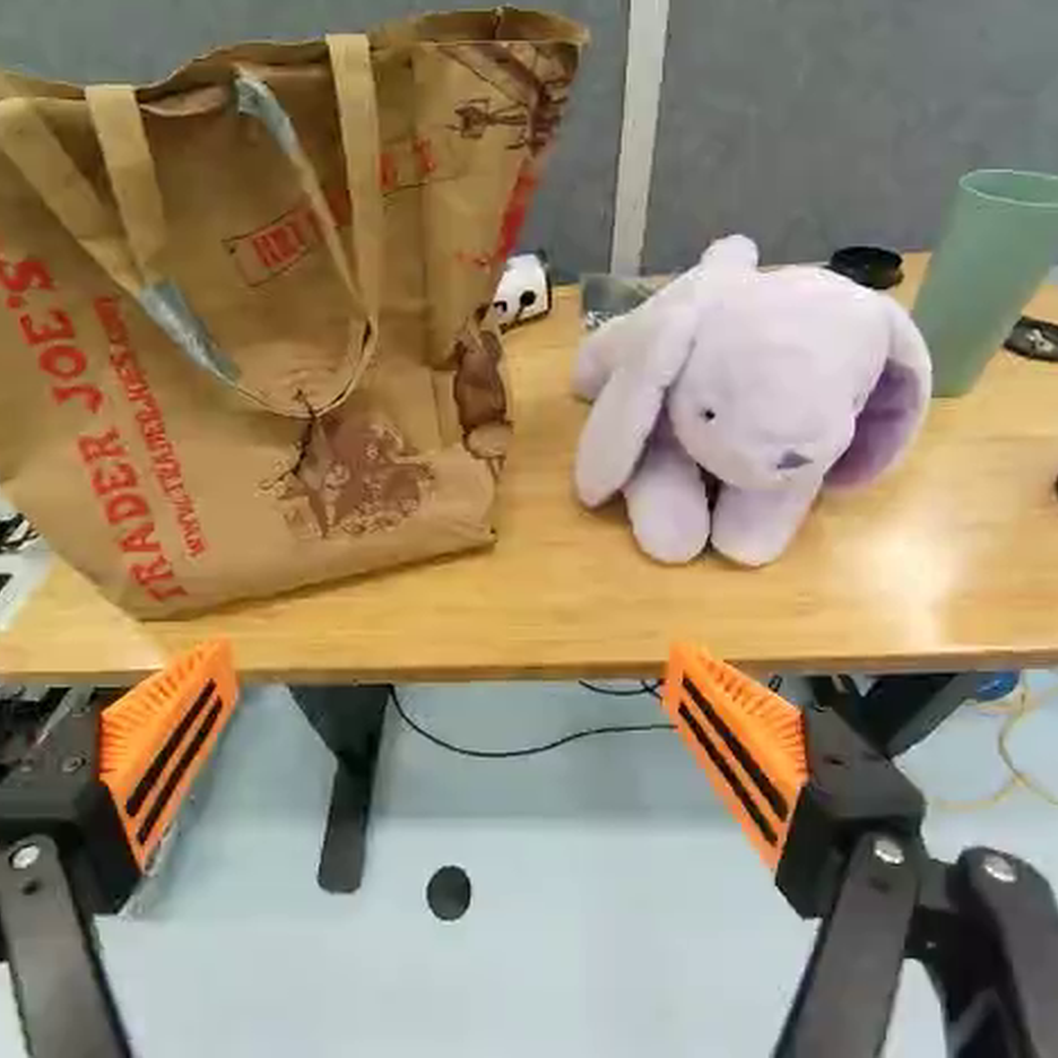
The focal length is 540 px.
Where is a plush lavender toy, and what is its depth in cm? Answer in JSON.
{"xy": [774, 380], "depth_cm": 28.7}
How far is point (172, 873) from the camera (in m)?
0.92
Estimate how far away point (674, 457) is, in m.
0.37
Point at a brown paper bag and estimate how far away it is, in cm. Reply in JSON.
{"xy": [195, 295], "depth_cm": 32.2}
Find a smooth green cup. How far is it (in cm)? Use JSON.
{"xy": [1013, 220], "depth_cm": 37.1}
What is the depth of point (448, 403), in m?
0.41
